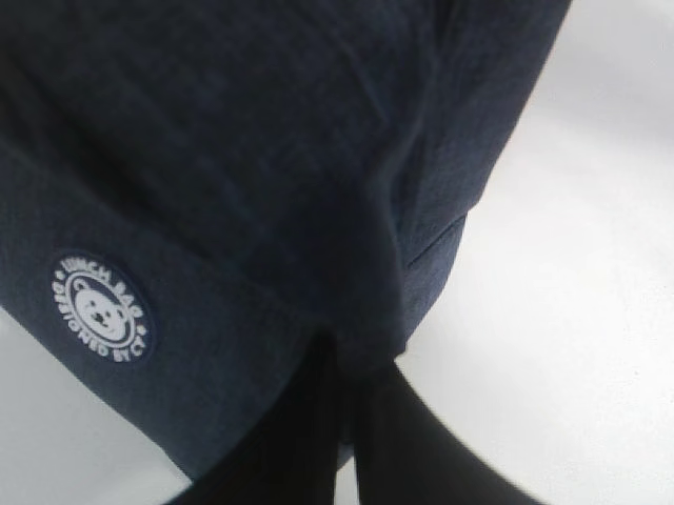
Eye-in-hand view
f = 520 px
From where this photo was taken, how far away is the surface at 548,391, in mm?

Estimated at 213 millimeters.

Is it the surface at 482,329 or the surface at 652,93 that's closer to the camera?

The surface at 482,329 is nearer.

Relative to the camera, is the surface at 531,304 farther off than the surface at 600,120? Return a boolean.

False

